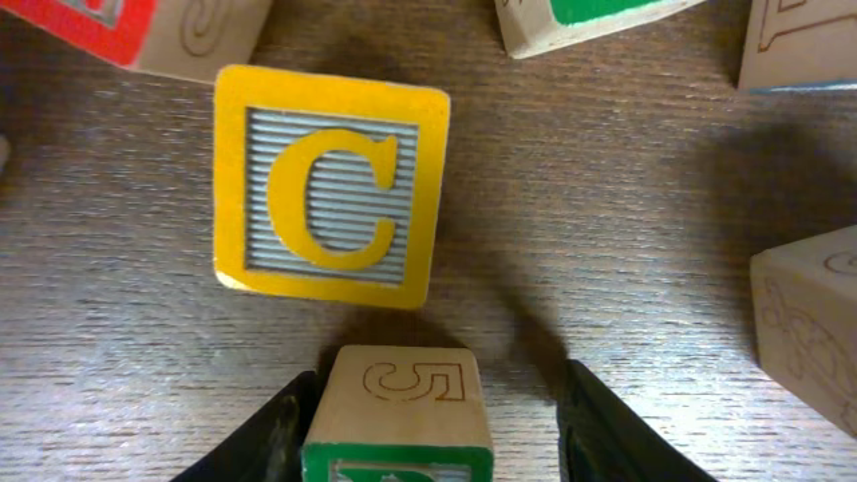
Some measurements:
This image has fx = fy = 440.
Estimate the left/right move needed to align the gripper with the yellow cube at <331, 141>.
left: 1.2 cm
